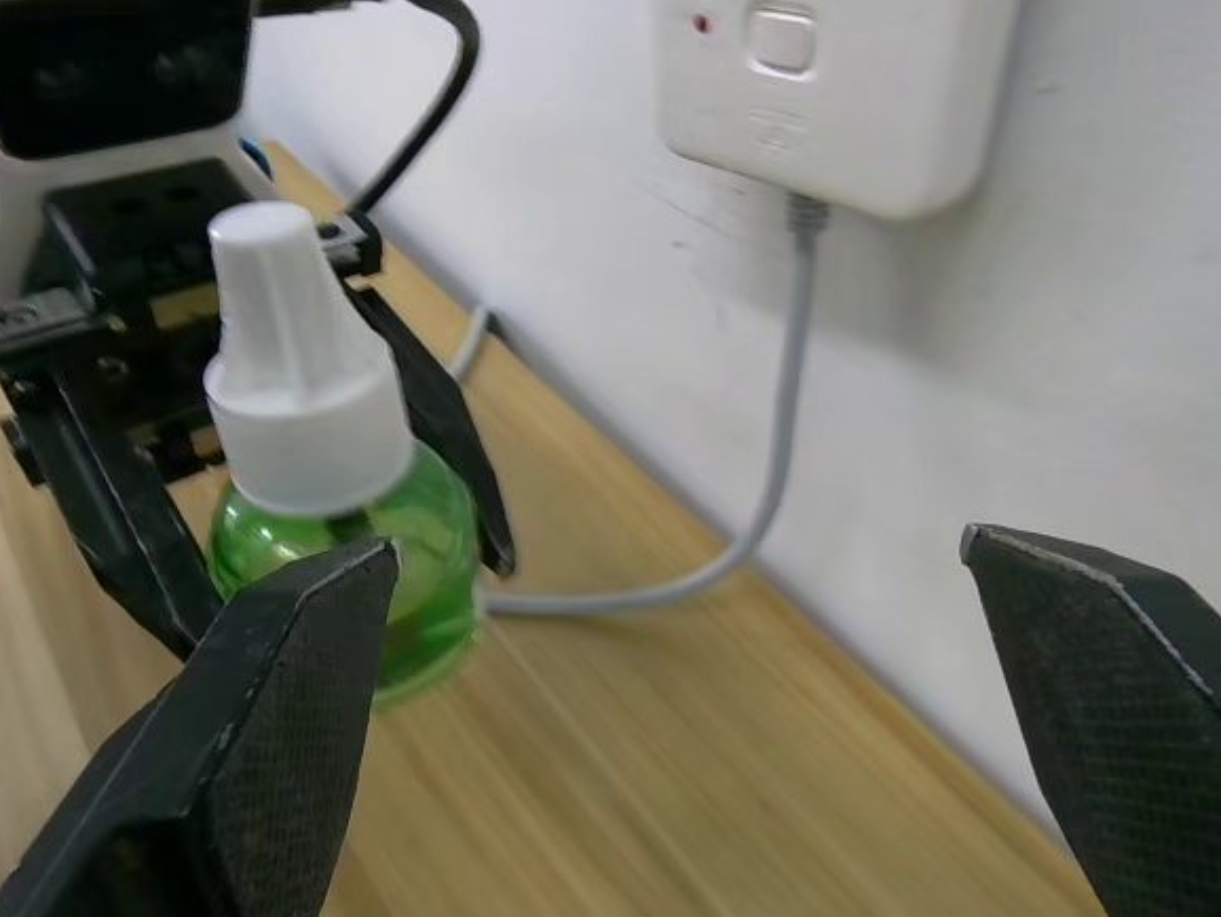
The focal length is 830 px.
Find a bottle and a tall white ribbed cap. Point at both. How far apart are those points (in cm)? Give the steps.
Bottle: pixel (330, 472), depth ≈ 12.0 cm
Tall white ribbed cap: pixel (303, 379), depth ≈ 11.4 cm
Gap across the image ≈ 1.3 cm
Depth gap = 12.0 − 11.4 = 0.6 cm
Straight-line distance = √(gap across the image² + depth gap²) = √(1.3² + 0.6²) = 1.4 cm
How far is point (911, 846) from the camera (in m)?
0.27
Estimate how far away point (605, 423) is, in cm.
41.1
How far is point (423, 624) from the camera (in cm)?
13.8
